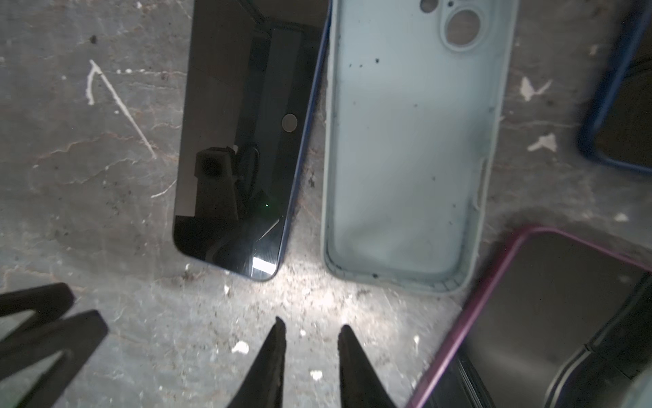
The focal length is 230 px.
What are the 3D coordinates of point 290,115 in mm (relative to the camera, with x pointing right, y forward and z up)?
(-12, 123, 45)

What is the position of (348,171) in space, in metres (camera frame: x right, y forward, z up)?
(0.020, 0.123, 0.017)

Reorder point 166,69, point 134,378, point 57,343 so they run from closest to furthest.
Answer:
point 57,343 → point 166,69 → point 134,378

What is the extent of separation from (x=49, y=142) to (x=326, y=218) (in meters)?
0.198

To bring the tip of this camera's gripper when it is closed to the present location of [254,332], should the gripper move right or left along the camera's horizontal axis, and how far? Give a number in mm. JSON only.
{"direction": "left", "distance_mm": 36}

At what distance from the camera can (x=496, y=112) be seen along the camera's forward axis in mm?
107

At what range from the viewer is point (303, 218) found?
0.131 m

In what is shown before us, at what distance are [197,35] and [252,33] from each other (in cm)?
3.3

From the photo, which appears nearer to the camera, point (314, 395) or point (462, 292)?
point (462, 292)

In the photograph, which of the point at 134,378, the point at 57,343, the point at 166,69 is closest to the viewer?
the point at 57,343

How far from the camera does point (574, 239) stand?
10.0 cm

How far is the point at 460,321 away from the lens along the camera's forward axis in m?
0.120

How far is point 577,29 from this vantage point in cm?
9.7

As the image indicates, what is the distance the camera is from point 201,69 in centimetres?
12.8

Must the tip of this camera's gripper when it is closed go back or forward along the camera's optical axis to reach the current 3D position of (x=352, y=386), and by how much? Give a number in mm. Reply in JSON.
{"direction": "back", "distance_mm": 30}

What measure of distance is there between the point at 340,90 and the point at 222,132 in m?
0.069

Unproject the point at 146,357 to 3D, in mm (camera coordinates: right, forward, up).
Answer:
(-122, 169, -106)

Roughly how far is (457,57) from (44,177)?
27.0cm

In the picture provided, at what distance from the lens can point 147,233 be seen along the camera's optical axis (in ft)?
0.503

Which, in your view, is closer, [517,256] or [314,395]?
[517,256]

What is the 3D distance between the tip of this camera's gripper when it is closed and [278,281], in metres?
0.050

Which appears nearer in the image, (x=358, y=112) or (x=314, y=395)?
(x=358, y=112)

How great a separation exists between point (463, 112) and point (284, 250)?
4.51 inches

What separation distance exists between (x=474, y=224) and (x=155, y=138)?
0.616ft

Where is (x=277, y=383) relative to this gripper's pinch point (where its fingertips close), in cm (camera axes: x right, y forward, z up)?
(-1.0, -2.4, -0.1)

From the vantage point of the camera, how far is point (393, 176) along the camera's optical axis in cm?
11.9

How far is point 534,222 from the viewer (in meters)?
0.110
